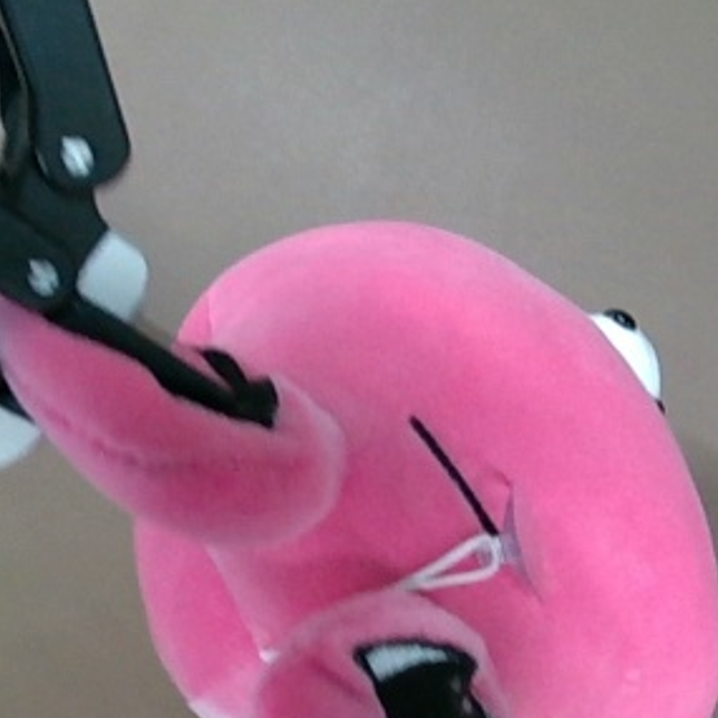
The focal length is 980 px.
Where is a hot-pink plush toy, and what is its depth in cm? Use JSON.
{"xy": [464, 573], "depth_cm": 19.1}
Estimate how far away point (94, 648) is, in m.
0.669
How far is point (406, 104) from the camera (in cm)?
61.5
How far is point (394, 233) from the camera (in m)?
0.237
